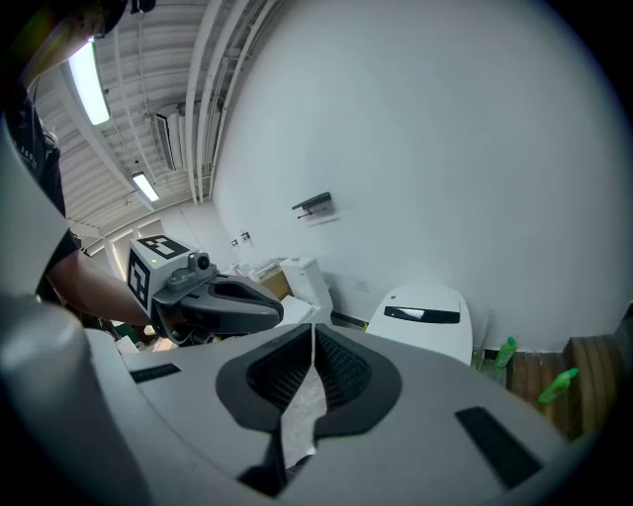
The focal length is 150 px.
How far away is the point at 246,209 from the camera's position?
1.931 metres

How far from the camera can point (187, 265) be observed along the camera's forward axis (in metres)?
0.161

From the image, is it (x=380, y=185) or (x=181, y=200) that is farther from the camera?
(x=181, y=200)

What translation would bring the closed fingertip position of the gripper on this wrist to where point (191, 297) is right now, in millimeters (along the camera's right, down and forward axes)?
(-129, -2, 26)

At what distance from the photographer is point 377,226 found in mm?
729

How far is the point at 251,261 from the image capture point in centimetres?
284.4

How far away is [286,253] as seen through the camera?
1.585 meters

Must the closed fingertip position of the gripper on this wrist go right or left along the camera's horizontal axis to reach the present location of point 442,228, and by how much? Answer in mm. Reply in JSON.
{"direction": "right", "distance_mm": 529}

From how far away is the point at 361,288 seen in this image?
3.242 feet

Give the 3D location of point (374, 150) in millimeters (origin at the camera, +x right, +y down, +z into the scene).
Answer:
(266, -455, 576)

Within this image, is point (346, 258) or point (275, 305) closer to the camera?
point (275, 305)

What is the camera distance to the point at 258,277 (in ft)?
4.046

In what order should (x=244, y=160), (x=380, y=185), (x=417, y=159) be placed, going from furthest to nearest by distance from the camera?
(x=244, y=160), (x=380, y=185), (x=417, y=159)

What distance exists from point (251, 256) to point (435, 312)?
279.7cm

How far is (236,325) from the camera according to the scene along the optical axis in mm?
130

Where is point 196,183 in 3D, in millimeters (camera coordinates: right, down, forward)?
(-2576, -1471, 2562)

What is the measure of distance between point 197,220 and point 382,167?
4706 millimetres

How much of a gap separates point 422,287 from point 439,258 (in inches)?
6.24

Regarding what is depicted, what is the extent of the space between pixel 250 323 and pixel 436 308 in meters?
0.634

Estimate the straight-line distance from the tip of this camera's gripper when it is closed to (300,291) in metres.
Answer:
1.039

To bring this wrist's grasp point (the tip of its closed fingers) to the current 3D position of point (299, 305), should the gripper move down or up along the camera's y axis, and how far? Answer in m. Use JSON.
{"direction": "down", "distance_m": 0.341}

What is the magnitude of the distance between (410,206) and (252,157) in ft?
4.869

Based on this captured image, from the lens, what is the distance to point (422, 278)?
0.643m

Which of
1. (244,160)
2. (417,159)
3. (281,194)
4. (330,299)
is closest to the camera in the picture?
(417,159)

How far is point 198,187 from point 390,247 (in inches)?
156.04

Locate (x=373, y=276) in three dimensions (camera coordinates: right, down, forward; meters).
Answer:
(0.355, 0.154, 0.874)
